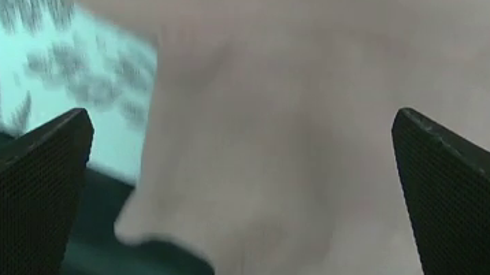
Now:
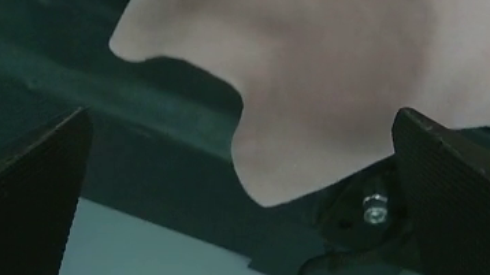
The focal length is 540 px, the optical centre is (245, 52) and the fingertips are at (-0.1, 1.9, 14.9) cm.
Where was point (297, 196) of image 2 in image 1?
out of view
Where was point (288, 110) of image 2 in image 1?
out of view
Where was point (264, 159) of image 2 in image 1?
out of view
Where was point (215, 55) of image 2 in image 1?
[194, 233]
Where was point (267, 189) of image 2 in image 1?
out of view
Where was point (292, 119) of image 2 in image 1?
out of view
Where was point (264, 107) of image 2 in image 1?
out of view
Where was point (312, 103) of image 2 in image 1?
[266, 274]
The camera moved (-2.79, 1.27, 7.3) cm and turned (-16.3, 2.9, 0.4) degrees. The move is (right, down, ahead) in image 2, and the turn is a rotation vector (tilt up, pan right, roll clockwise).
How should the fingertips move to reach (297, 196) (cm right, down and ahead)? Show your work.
In image 1: out of view, so can't triangulate
Estimated depth ≈ 18.5 cm
Right of the camera = (x − centre x) × depth / focal length = (297 − 245) × 18.5 / 540 = 1.8 cm
Down from the camera = (y − centre y) × depth / focal length = (196 − 52) × 18.5 / 540 = 4.9 cm
Offset = (right, down, depth) − fingertips = (1.8, 4.9, 18.5) − (-0.1, 1.9, 14.9) = (1.9, 3.0, 3.6) cm
Would closing now pinch that exact spot? no
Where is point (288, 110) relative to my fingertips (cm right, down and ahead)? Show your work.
In image 1: out of view, so can't triangulate
Estimated depth ≈ 19.6 cm
Right of the camera = (x − centre x) × depth / focal length = (288 − 245) × 19.6 / 540 = 1.6 cm
Down from the camera = (y − centre y) × depth / focal length = (110 − 52) × 19.6 / 540 = 2.1 cm
Offset = (right, down, depth) − fingertips = (1.6, 2.1, 19.6) − (-0.1, 1.9, 14.9) = (1.7, 0.2, 4.7) cm
Would closing now pinch that exact spot? no
